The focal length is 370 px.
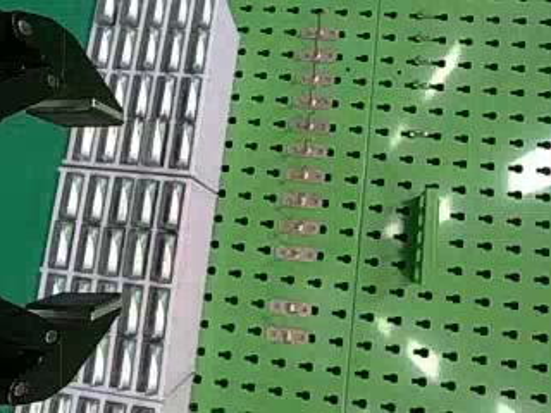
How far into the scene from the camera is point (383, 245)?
673 millimetres

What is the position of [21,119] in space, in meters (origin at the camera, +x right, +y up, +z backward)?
(-0.351, 0.120, -0.517)

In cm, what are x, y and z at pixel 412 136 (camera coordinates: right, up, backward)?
(26.1, 13.3, -70.4)

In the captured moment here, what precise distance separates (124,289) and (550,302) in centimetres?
70.4

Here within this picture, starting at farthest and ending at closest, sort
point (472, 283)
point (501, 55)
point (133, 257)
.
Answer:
point (501, 55)
point (472, 283)
point (133, 257)

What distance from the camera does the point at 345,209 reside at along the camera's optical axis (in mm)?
688

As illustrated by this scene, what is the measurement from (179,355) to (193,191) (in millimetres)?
263

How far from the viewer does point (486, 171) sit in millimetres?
671

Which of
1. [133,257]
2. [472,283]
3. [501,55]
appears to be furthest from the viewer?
[501,55]

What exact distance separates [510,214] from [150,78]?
0.665m

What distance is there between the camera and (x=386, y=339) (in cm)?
64.8

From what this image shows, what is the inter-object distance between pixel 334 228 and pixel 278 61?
1.164ft

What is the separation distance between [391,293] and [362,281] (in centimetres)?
6.2

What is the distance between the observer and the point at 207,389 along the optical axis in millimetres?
669

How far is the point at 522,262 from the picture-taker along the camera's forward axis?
0.642 metres

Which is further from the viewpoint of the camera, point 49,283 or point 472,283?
point 472,283

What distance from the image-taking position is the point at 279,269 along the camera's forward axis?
68.7cm

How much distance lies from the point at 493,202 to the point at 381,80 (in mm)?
309

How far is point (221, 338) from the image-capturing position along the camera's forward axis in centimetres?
68.1

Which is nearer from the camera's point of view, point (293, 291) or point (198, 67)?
point (198, 67)

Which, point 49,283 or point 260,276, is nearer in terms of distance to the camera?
point 49,283

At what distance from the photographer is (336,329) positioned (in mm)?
660

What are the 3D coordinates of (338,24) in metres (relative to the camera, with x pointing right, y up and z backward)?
(0.127, 0.366, -0.748)
